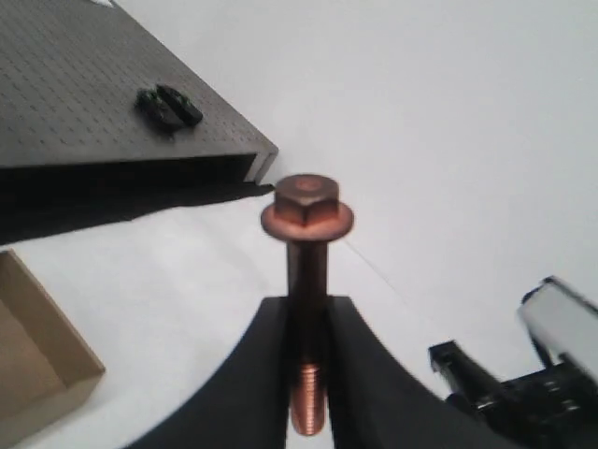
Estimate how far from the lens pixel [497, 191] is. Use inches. I'd estimate 27.4in.
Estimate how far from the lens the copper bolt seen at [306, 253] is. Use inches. I'd estimate 3.8in.
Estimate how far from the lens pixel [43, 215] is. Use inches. I'd estimate 21.6in.
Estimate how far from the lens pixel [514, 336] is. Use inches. I'd estimate 28.2in.
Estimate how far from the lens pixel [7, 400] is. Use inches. I'd estimate 14.0in.
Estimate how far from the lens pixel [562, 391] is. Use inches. I'd estimate 9.2in.
